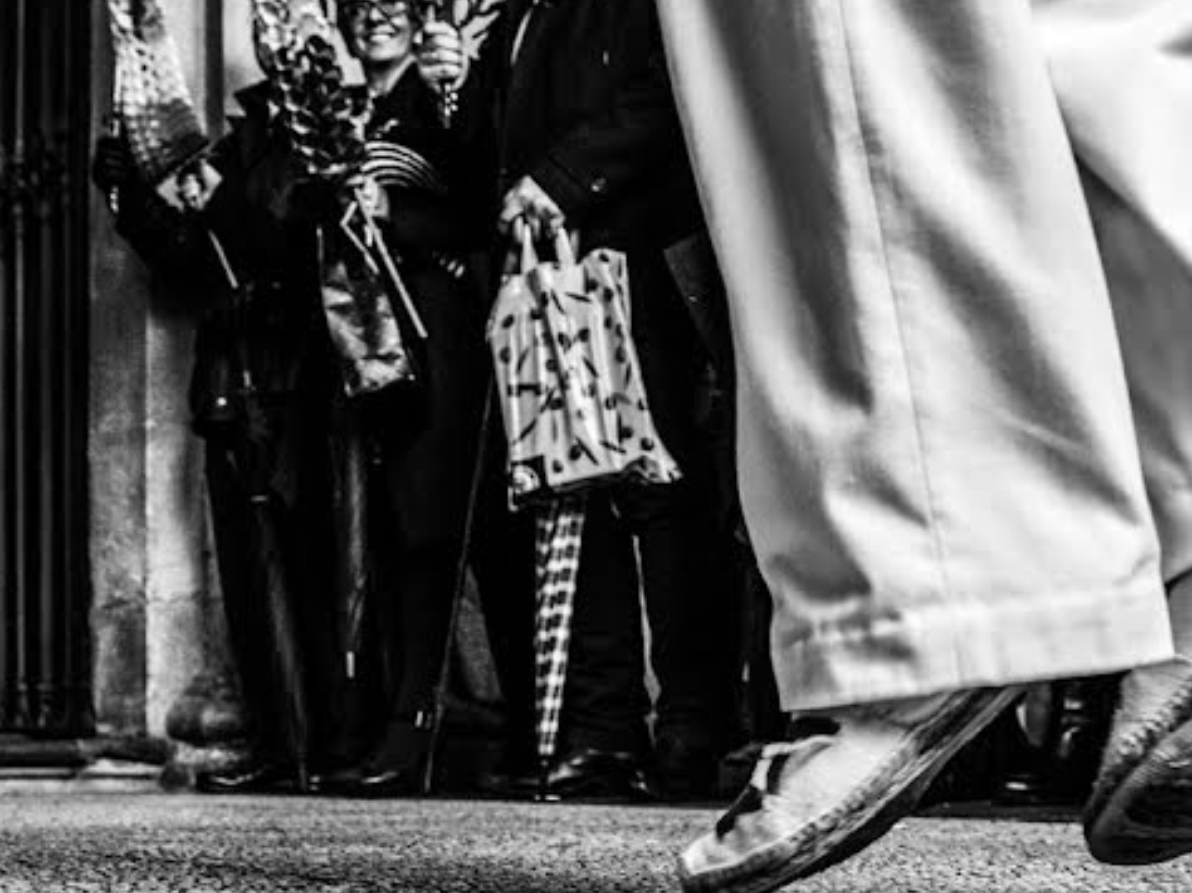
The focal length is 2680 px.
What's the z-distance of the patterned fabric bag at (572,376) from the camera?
Estimated at 15 feet.
